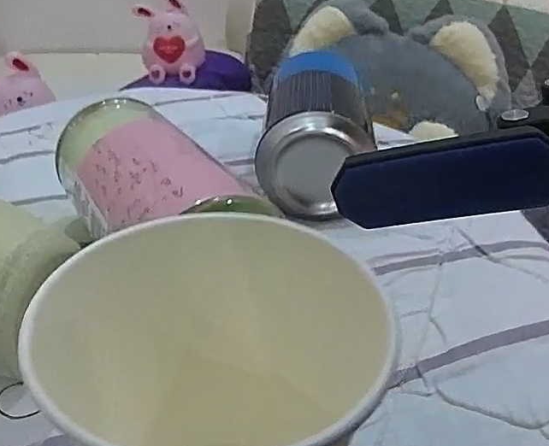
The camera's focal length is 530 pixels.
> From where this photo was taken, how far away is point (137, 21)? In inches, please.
56.2
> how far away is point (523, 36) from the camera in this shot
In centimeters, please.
81.8
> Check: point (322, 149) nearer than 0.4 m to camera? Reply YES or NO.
YES
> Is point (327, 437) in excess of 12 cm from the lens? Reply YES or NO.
NO
